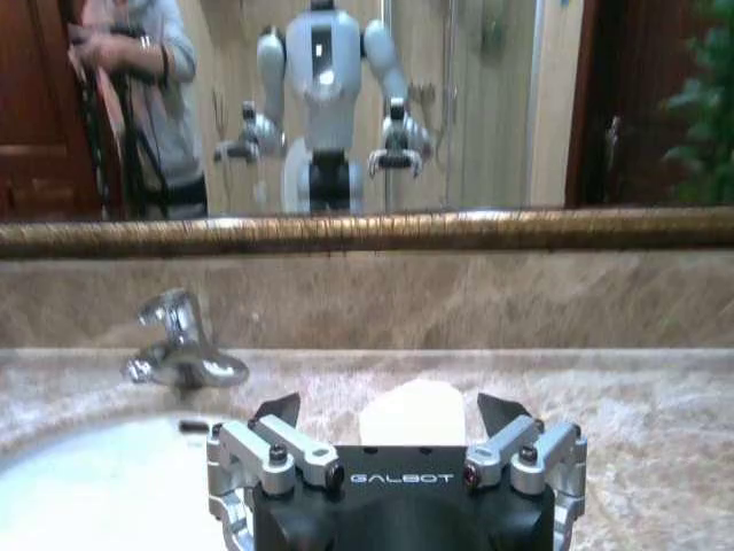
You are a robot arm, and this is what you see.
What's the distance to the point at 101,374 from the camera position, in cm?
46.4 centimeters.
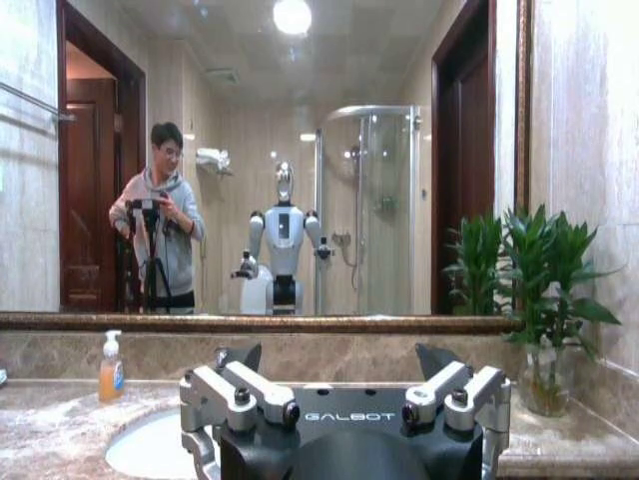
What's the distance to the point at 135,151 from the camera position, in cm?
204.4 centimeters.
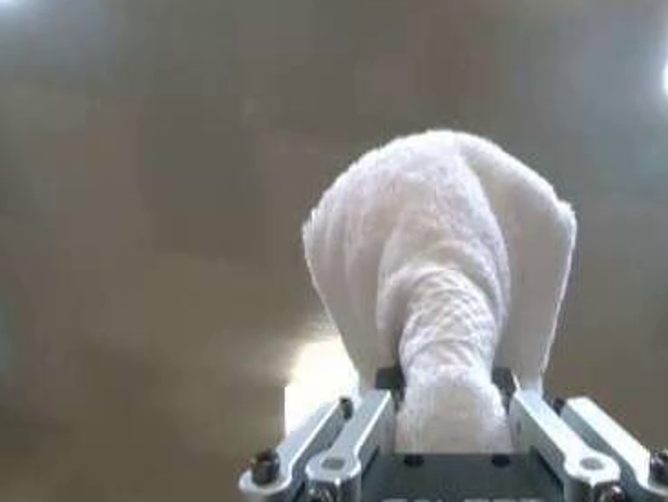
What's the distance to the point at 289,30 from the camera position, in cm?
97.0 centimeters.
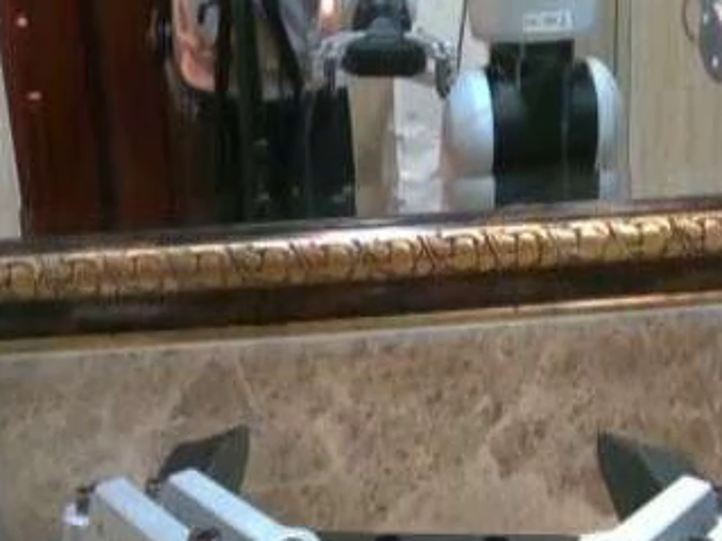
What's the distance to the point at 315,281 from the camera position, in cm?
36.6 centimeters.
